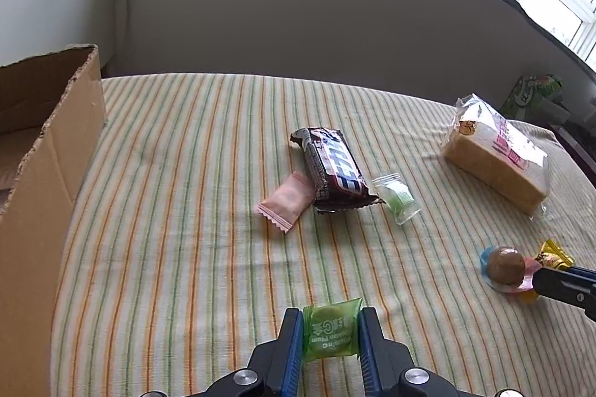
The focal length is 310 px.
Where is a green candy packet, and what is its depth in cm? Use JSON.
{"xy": [329, 326], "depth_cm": 11.7}
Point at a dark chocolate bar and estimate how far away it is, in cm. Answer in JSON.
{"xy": [340, 186], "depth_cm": 17.3}
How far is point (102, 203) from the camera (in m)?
0.144
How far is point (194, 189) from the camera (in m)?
0.168
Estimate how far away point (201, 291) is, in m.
0.134
